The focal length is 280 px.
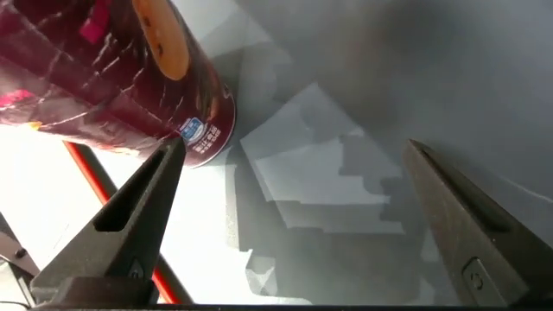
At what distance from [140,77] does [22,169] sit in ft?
0.603

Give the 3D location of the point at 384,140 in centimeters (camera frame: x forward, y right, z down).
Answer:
(18.3, 7.1, -0.9)

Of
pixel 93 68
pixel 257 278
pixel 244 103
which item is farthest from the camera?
pixel 244 103

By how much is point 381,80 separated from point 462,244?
0.439ft

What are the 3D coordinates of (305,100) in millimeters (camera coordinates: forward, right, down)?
(193, 21, -37)

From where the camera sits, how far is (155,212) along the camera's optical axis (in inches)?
3.59

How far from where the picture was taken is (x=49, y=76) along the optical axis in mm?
69

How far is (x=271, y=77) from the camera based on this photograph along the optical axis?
0.653 feet

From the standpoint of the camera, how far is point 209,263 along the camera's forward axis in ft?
0.566

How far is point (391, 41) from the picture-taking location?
19.7 cm

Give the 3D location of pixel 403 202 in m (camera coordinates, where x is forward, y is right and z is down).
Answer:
(0.173, 0.079, 0.029)

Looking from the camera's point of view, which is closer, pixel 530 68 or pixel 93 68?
pixel 93 68

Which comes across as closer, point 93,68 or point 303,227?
point 93,68

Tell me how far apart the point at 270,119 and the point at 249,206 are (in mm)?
60

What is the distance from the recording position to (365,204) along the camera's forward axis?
6.85 inches

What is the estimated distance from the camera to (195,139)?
0.477 feet

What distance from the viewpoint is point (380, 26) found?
20.0cm

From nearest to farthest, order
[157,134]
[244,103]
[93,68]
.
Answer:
[93,68] < [157,134] < [244,103]

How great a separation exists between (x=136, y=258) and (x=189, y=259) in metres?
0.103

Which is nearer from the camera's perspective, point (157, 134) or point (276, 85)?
point (157, 134)

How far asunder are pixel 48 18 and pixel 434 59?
0.208 metres

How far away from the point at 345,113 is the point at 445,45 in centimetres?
8.5

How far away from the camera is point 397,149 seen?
18.0 cm
